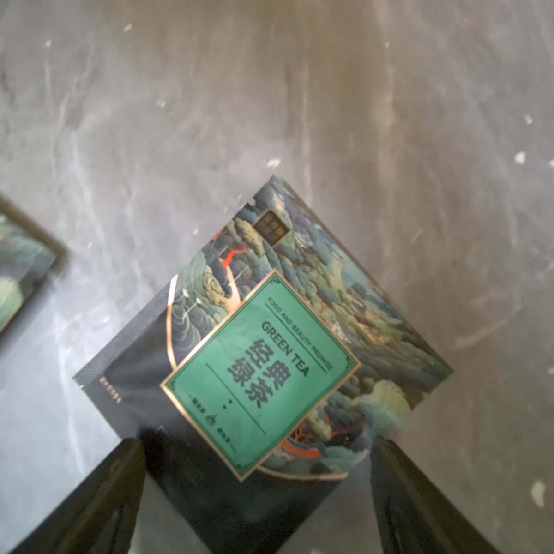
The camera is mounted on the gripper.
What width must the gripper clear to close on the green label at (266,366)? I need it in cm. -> 5.1
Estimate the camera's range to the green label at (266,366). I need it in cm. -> 10.2
